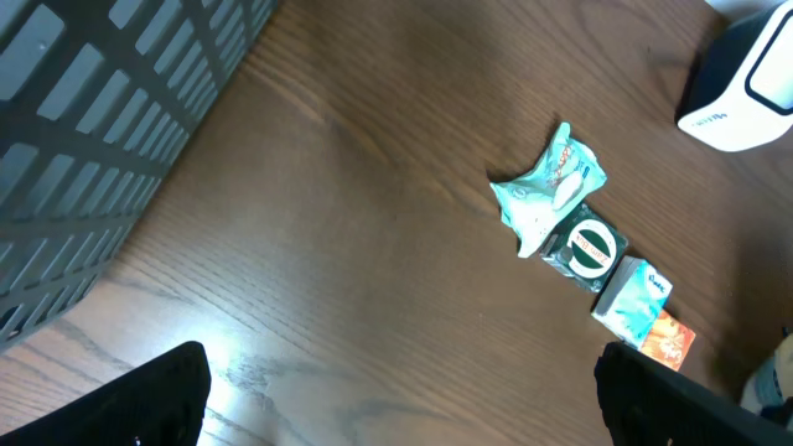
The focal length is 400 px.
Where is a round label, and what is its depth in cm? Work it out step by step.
Location: (590, 240)
Opposite edges: (588, 219), (595, 276)
Apparent size = sqrt((595 - 588)^2 + (276 - 219)^2) = 57 px
Actual size ≈ 5.4 cm
Distance = focal length * actual size / apparent size = 400 * 5.4 / 57 = 37.9 cm
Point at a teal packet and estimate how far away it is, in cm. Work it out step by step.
Location: (543, 193)
Opposite edges: (505, 224), (591, 150)
Apparent size = sqrt((591 - 505)^2 + (224 - 150)^2) = 113 px
Actual size ≈ 11.0 cm
Distance = focal length * actual size / apparent size = 400 * 11.0 / 113 = 38.9 cm
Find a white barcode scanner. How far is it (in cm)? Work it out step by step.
Location: (736, 113)
Opposite edges: (735, 24), (735, 150)
Apparent size = 150 - 24 = 126 px
Actual size ≈ 13.0 cm
Distance = focal length * actual size / apparent size = 400 * 13.0 / 126 = 41.3 cm
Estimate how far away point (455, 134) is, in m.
0.378
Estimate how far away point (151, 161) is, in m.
0.261
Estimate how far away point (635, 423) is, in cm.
7.7
